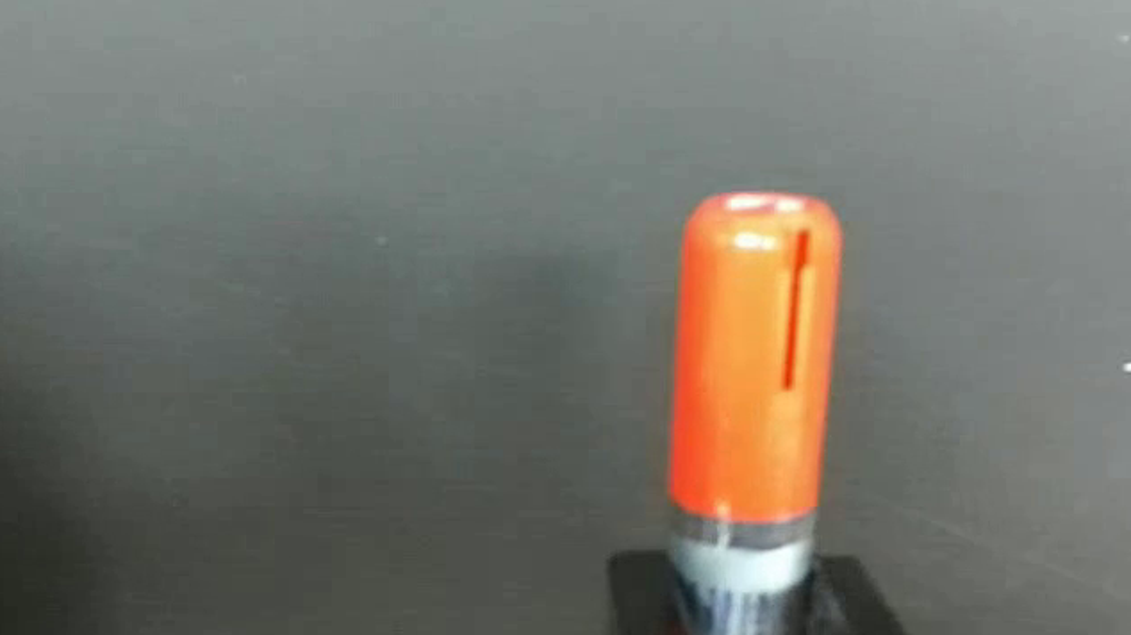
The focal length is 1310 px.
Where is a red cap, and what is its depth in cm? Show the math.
Location: (760, 263)
Opposite edges: (741, 521), (766, 192)
Size in the image = √((766 − 741)² + (521 − 192)²) = 330 px
Physical size ≈ 3.8 cm
Distance from the camera = focal length × physical size / size in the image = 1310 × 3.8 / 330 = 15.1 cm
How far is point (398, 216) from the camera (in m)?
0.207
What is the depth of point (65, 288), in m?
0.211
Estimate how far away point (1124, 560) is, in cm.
22.6
